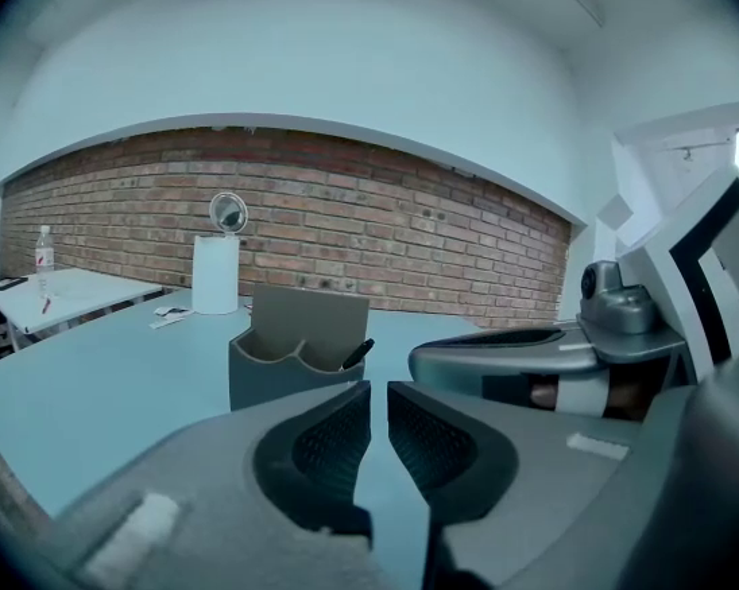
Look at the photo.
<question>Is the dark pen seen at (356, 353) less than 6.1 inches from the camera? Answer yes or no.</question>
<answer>No</answer>
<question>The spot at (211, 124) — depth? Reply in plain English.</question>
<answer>Roughly 20.0 inches from the viewpoint.</answer>
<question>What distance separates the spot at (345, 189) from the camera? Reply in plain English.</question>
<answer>About 27.9 inches.</answer>
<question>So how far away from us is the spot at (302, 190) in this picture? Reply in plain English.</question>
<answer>Looks like 26.8 inches.</answer>
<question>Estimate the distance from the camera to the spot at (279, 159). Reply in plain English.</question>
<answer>Depth: 25.2 inches.</answer>
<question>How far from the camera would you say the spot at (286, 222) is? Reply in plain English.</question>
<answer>Maybe 27.3 inches.</answer>
